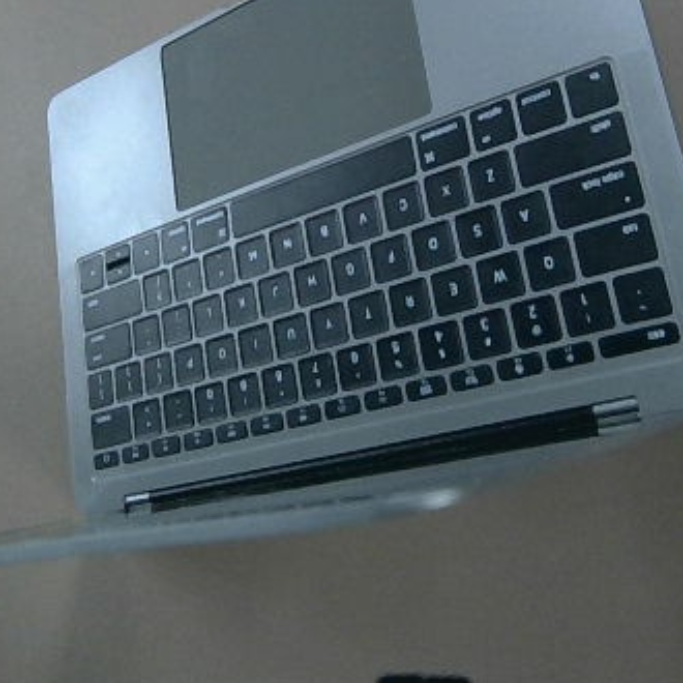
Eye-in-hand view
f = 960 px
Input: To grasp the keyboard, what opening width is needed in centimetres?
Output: 10.2 centimeters
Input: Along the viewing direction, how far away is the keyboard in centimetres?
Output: 35.2 centimeters
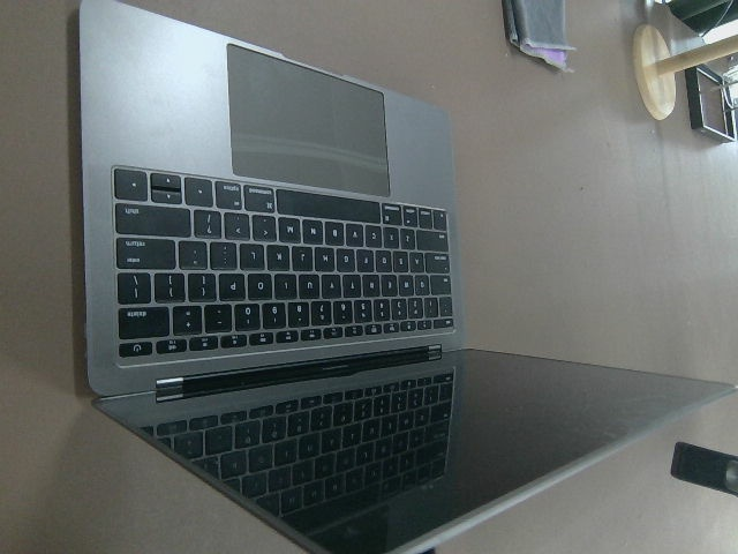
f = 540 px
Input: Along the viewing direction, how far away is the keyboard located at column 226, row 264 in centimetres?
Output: 32.5 centimeters
